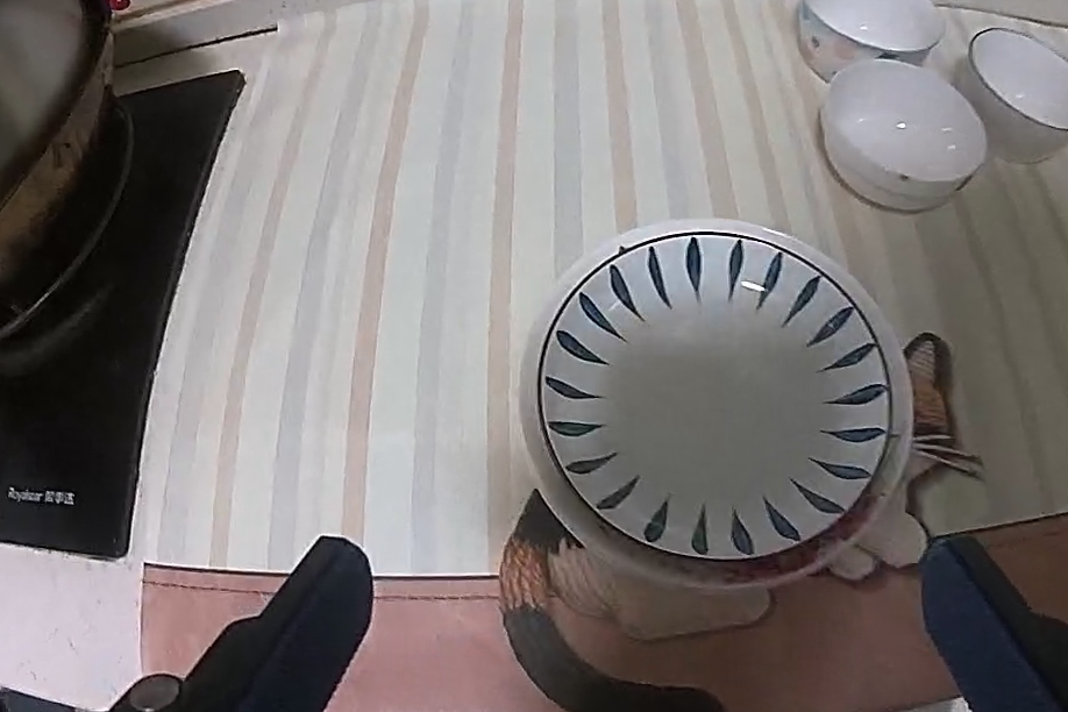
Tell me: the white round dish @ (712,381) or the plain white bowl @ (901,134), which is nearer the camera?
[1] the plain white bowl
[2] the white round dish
[2]
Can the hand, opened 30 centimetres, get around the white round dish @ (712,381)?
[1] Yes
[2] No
[1]
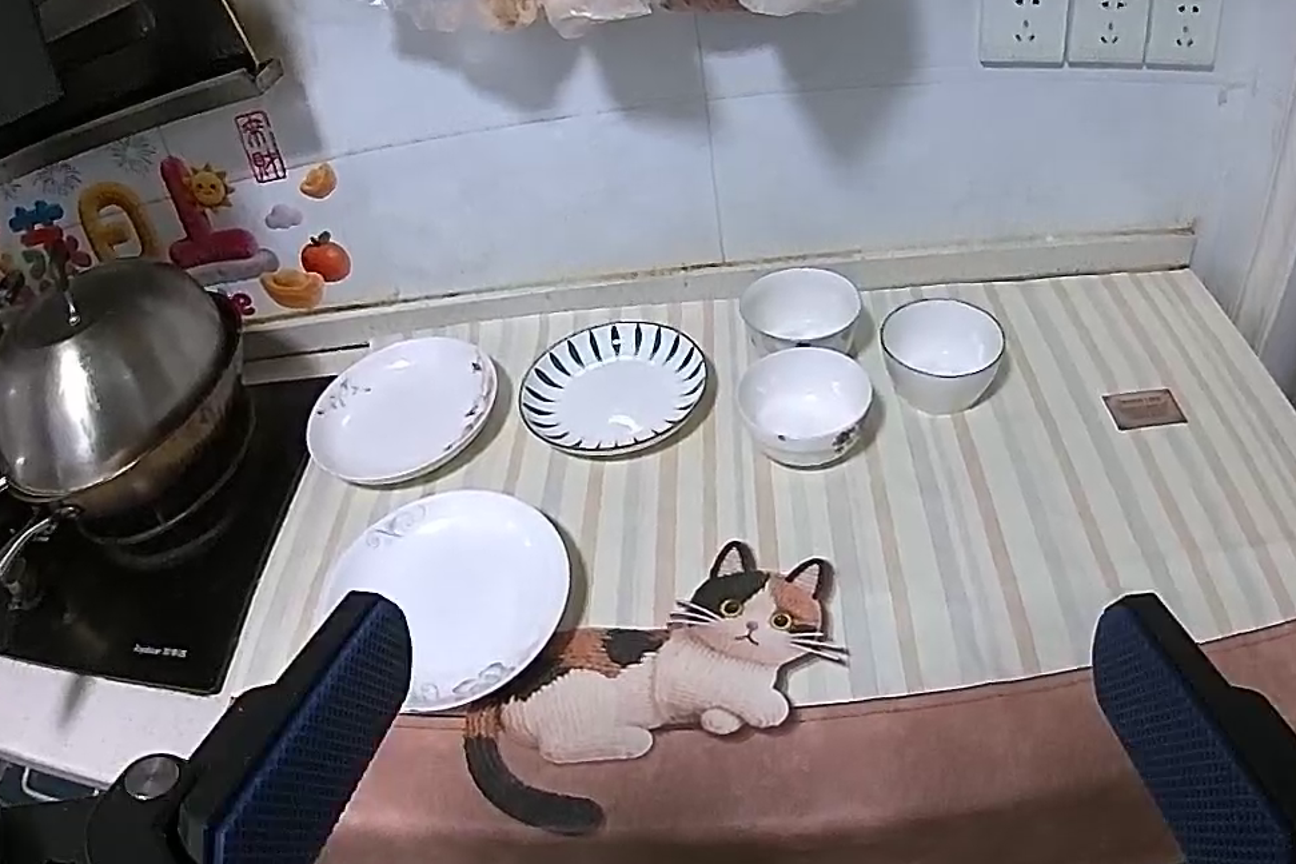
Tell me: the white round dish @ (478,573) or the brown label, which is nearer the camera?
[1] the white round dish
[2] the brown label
[1]
